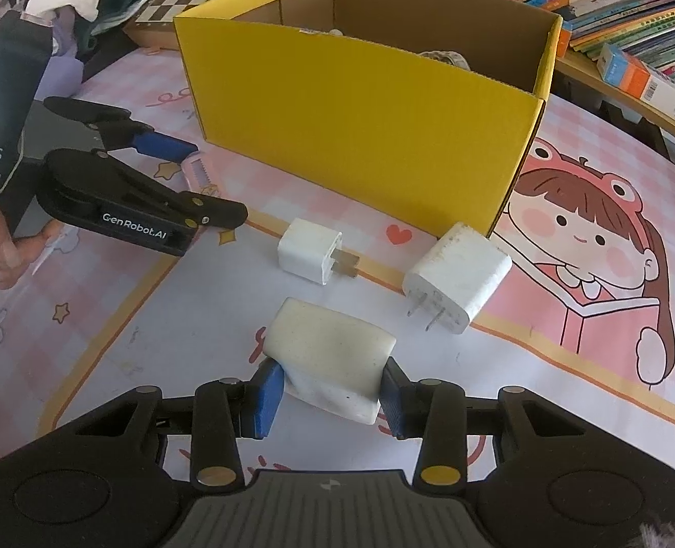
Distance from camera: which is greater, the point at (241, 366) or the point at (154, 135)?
point at (154, 135)
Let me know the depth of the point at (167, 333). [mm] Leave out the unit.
204
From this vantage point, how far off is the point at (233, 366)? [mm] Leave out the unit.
194
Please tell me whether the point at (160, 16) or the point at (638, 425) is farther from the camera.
point at (160, 16)
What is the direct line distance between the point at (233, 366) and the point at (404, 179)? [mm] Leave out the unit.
144
